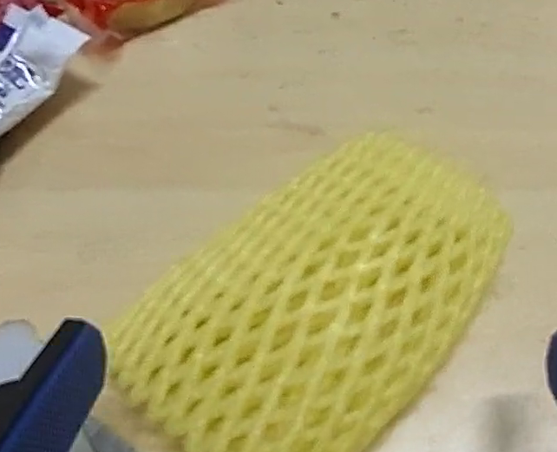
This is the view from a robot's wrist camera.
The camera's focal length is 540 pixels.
Please compare point (430, 386) and point (553, 210) and say which is nearer to the camera. Answer in a sentence.
In the depth comparison of point (430, 386) and point (553, 210), the closer one is point (430, 386).
camera to point (73, 18) distance pls
In mm, please. No need to be exact. Answer in a sentence.
As far as I can tell, point (73, 18) is 235 millimetres from the camera.
Are the camera and point (394, 214) more than 60 millimetres apart? (yes/no)
Yes
Estimate the camera's range to point (111, 21). In mm, please. No need to be exact. Answer in a sentence.
In camera coordinates, point (111, 21) has a depth of 228 millimetres.
depth of point (495, 158)
In mm, please. No need to be exact. Answer in a sentence.
From the lens, point (495, 158) is about 180 millimetres away.
How far is it from point (111, 21) over to point (394, 214) in mm? No need to be exact. Answer in a sentence.
The distance separating point (111, 21) and point (394, 214) is roughly 167 millimetres.
If I'm looking through this camera, how far away is point (4, 141) in mm? No need to be exact. Answer in a sentence.
Seen from the camera, point (4, 141) lies at a depth of 219 millimetres.
